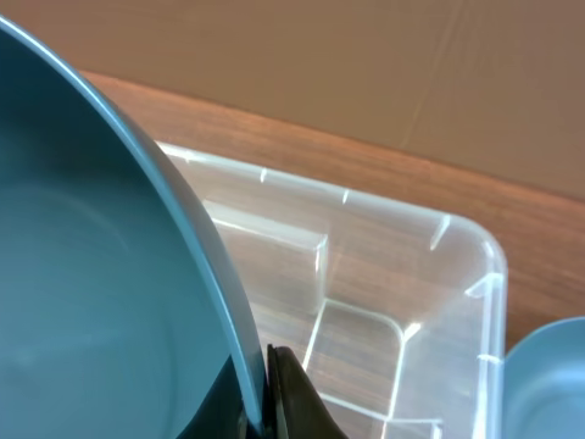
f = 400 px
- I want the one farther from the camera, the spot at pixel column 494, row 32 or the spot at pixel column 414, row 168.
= spot at pixel column 414, row 168
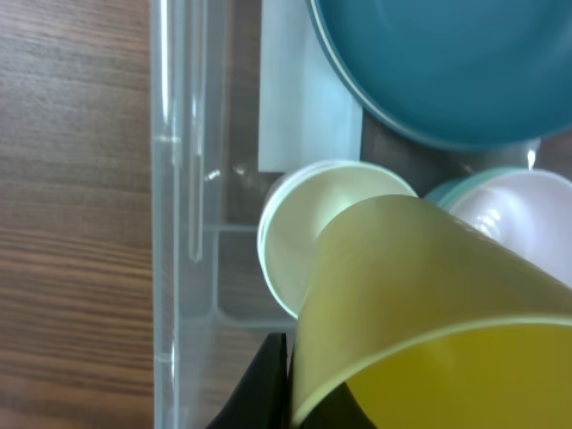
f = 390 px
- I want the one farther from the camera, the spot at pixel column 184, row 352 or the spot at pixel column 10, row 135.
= spot at pixel column 184, row 352
